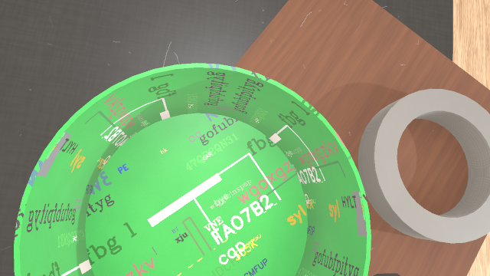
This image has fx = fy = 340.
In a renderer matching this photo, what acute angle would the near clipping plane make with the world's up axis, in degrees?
about 76°
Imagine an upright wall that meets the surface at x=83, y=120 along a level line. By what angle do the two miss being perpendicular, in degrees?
about 90°
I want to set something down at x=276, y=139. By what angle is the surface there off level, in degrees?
about 89°
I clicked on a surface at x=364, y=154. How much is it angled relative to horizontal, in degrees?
about 90°
